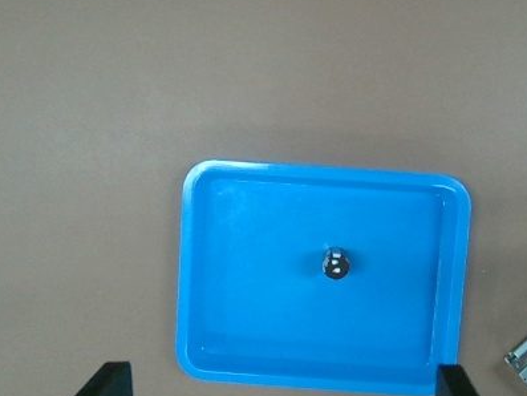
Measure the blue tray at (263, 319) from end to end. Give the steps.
Real size ~ 33.2 cm
Edge pixels: (181, 268), (463, 287)
Apparent size = sqrt((463 - 181)**2 + (287 - 268)**2) = 283 px
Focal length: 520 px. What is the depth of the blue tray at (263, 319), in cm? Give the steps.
Depth = focal length * real size / apparent size = 520 * 33.2 / 283 = 61.0 cm
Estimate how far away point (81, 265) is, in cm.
63.2
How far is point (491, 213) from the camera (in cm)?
62.5
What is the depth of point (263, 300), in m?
0.632
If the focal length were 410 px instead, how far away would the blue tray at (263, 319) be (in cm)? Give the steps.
Depth = focal length * real size / apparent size = 410 * 33.2 / 283 = 48.1 cm
